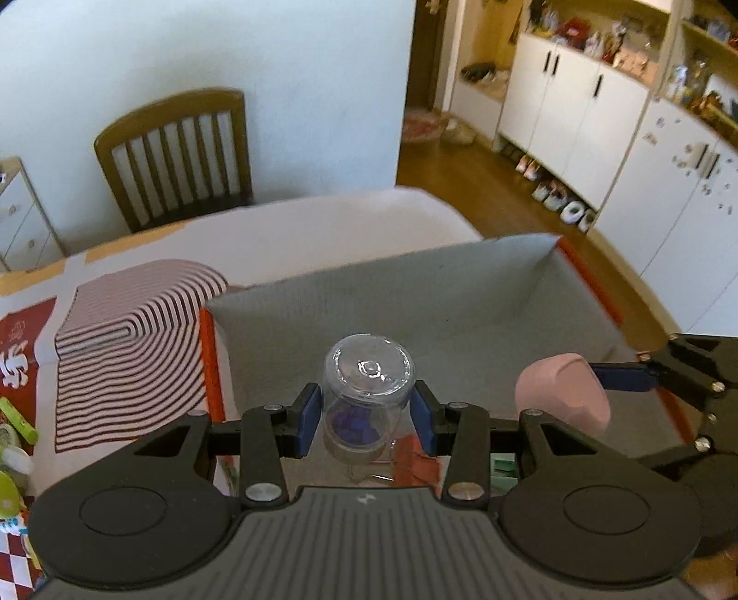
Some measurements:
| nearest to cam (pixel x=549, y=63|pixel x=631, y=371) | pixel x=631, y=371 |
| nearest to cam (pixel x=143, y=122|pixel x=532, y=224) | pixel x=143, y=122 |
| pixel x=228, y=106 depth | 79.1 centimeters |
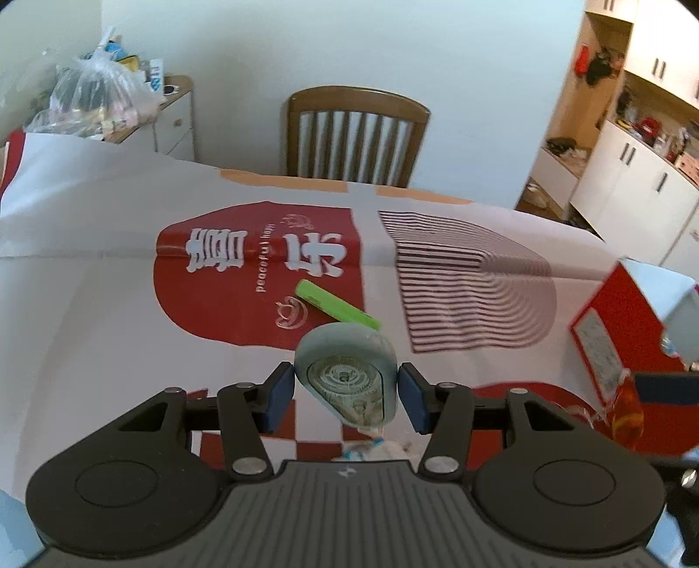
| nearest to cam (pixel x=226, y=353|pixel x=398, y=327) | pixel x=226, y=353 |
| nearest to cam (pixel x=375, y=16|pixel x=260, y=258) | pixel x=260, y=258 |
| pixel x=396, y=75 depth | 87.0 centimeters |
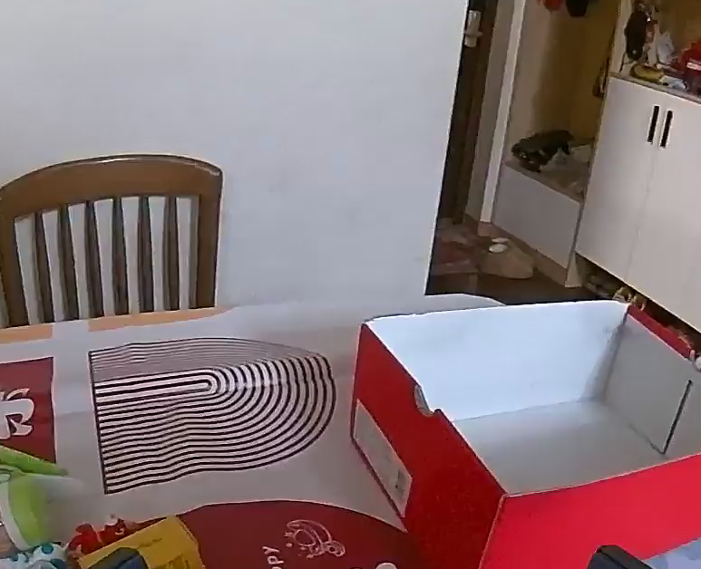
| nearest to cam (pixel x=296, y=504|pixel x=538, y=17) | pixel x=296, y=504 |
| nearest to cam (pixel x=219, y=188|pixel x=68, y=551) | pixel x=68, y=551 |
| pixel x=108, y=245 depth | 132.6 centimeters |
